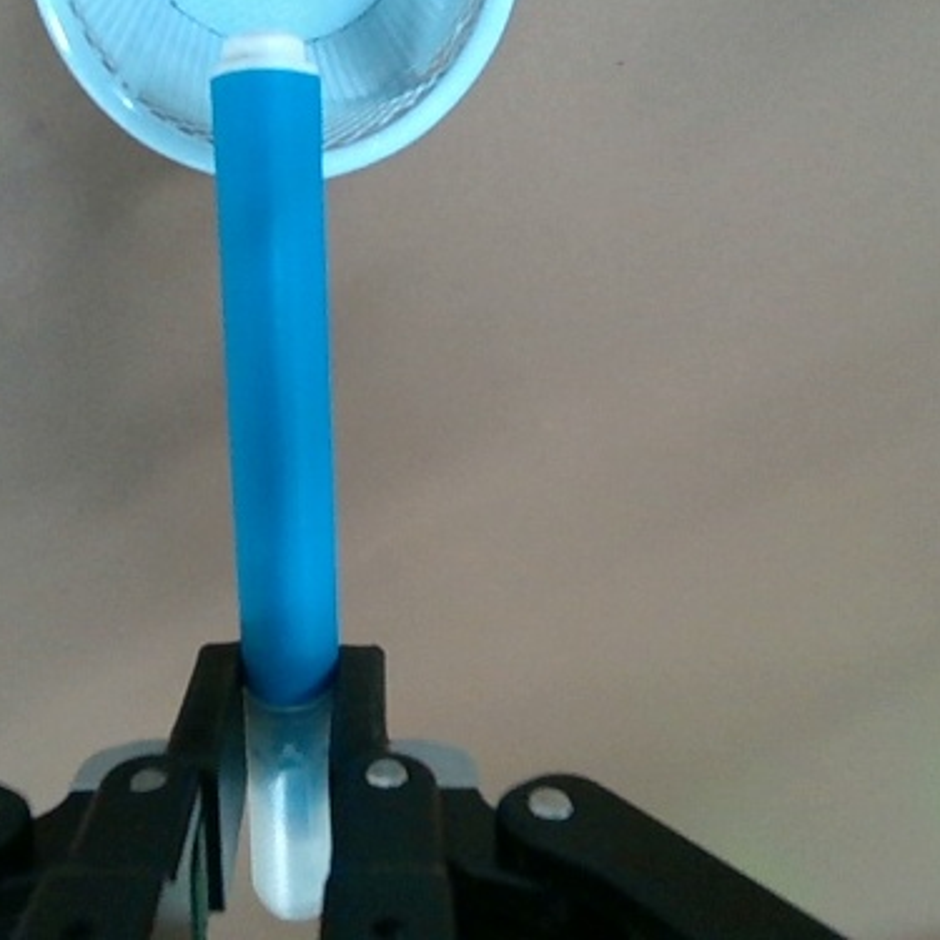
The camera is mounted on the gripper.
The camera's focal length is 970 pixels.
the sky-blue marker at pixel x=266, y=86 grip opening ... 1.5 centimetres
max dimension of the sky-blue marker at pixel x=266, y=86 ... 9.7 centimetres
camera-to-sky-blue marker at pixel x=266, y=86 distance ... 12.9 centimetres
